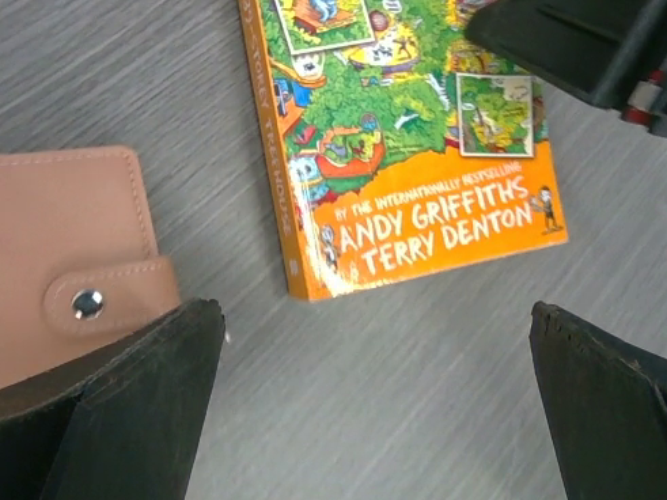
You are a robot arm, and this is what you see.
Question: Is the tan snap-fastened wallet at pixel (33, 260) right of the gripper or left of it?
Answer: left

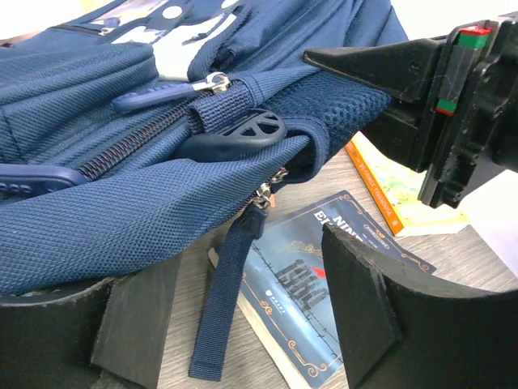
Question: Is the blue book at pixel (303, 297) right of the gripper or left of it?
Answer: right

